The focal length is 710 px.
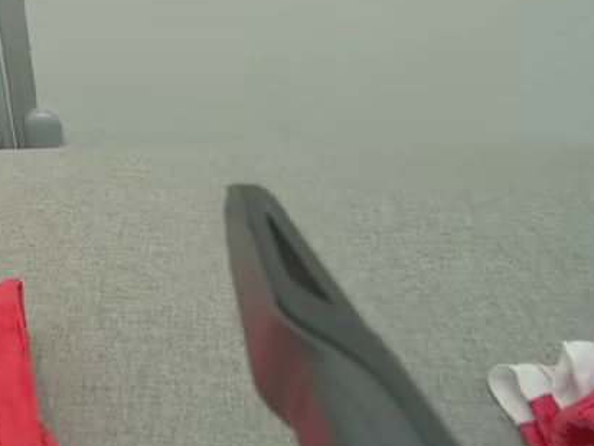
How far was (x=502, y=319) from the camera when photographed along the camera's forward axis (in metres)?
0.321

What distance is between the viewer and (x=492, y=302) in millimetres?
329

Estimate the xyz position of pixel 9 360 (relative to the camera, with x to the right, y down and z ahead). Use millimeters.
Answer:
(-90, 46, 220)

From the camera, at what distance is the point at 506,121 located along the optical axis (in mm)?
787

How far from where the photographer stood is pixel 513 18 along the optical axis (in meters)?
0.724

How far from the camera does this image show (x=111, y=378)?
264 mm

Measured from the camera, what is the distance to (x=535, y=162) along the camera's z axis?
0.448 metres

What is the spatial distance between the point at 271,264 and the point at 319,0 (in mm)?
630

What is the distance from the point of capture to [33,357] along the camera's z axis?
266 mm

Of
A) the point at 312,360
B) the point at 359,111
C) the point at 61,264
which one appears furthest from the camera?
the point at 359,111

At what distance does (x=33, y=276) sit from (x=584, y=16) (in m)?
0.599

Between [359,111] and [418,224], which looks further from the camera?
[359,111]

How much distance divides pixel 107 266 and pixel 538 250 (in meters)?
0.191

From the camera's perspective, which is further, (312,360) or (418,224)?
(418,224)

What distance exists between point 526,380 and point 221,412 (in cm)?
10.2

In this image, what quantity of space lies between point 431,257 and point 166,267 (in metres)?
0.116

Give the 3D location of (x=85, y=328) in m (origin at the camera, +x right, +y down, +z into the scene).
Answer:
(-0.083, 0.044, 0.283)

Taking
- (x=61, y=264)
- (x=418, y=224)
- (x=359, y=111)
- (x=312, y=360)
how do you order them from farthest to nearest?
1. (x=359, y=111)
2. (x=418, y=224)
3. (x=61, y=264)
4. (x=312, y=360)

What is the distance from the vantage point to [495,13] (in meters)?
0.720

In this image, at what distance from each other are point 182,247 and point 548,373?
14.8 cm

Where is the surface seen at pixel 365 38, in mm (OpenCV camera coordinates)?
(63, -175, 717)

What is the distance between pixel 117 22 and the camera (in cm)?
67.3
